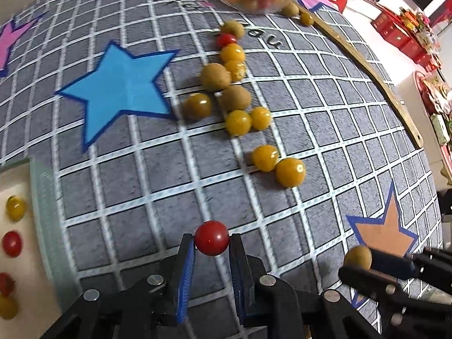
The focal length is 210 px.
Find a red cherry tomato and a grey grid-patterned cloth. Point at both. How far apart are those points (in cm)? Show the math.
Red cherry tomato: pixel (211, 237), depth ≈ 11.1 cm
Grey grid-patterned cloth: pixel (148, 171), depth ≈ 15.5 cm
Offset in the image plane ≈ 6.2 cm
Depth offset = 15.5 - 11.1 = 4.4 cm
Straight-line distance = sqrt(offset in the image plane^2 + depth offset^2) = sqrt(6.2^2 + 4.4^2) = 7.6 cm
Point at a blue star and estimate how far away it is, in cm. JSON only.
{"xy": [121, 89], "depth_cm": 16.6}
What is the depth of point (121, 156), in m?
0.155
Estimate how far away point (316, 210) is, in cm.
16.6
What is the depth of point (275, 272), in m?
0.151
